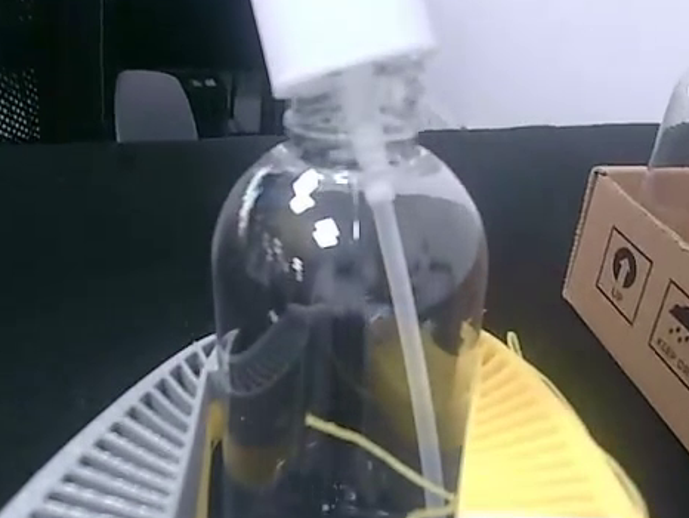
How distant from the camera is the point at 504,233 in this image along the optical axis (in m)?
0.325

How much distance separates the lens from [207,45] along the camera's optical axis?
4.751 ft

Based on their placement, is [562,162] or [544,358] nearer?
[544,358]

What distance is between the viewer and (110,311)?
0.839ft

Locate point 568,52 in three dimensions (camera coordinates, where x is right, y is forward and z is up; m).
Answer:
(0.291, 0.868, 0.268)

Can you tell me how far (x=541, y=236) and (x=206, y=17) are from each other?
1271mm

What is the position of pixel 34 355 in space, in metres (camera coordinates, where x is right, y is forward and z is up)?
(-0.106, 0.232, -0.033)

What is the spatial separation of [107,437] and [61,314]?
0.570 feet

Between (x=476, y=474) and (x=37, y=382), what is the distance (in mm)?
177

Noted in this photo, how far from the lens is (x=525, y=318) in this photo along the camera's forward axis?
0.875ft

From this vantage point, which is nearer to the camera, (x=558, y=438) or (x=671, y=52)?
(x=558, y=438)

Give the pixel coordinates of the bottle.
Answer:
(348, 320)

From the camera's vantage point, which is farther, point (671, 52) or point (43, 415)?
point (671, 52)

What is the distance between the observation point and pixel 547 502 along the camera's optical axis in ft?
0.272

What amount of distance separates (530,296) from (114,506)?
8.67 inches

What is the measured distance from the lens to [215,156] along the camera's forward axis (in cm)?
38.3

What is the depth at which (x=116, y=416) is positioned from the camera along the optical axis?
9.8 centimetres

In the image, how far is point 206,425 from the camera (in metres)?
0.103
